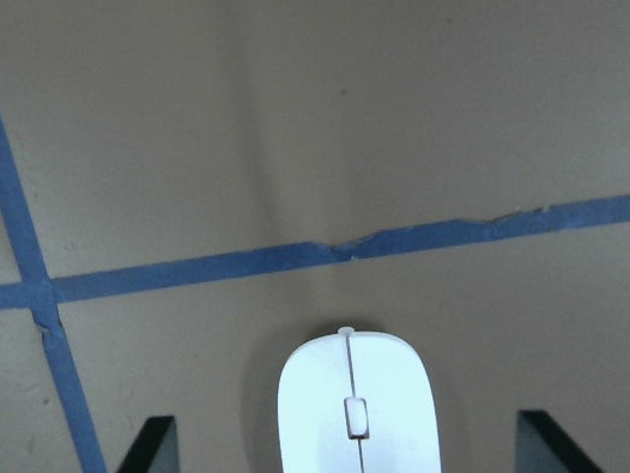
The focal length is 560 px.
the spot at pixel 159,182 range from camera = 0.193 m
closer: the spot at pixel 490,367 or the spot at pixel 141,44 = the spot at pixel 141,44
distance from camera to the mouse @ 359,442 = 0.199 m
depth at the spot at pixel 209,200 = 0.196 m
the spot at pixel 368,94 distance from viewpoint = 0.186 m
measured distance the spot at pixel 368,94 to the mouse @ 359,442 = 0.121 m
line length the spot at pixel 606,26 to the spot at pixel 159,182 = 0.158 m
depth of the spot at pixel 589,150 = 0.194 m
